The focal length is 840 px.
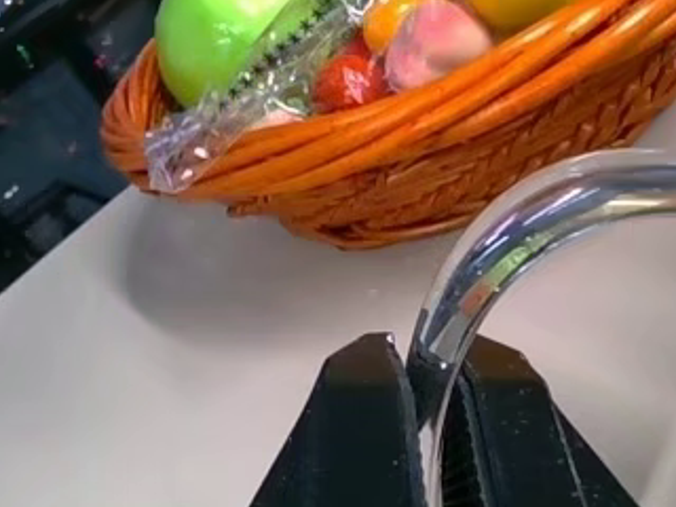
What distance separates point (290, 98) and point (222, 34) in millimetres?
82

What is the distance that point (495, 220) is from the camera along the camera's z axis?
7.9cm

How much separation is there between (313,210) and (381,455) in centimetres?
21.1

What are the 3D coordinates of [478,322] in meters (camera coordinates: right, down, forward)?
(0.014, 0.007, 0.080)

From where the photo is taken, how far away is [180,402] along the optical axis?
0.963ft

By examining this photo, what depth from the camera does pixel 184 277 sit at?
0.366 m

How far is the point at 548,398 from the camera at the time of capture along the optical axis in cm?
7.8

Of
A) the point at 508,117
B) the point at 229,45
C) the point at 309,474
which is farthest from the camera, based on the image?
the point at 229,45

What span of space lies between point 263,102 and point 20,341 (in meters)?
0.211

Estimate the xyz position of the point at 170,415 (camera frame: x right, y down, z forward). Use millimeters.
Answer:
(-59, 58, 291)

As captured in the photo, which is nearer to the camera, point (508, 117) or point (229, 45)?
point (508, 117)

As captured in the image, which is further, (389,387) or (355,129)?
(355,129)

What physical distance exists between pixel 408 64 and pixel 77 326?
0.705 feet

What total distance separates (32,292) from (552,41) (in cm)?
32.1

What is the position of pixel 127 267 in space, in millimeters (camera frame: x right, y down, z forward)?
(-101, 7, 403)

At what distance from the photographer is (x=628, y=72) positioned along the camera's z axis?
0.810 feet

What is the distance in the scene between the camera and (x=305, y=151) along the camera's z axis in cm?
23.5

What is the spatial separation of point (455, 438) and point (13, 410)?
31.3 cm

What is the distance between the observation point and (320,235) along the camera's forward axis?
0.317 meters

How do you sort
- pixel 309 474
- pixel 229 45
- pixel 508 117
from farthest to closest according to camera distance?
pixel 229 45 → pixel 508 117 → pixel 309 474

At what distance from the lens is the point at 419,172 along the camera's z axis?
0.249 meters

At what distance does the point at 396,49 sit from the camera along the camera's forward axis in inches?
9.76
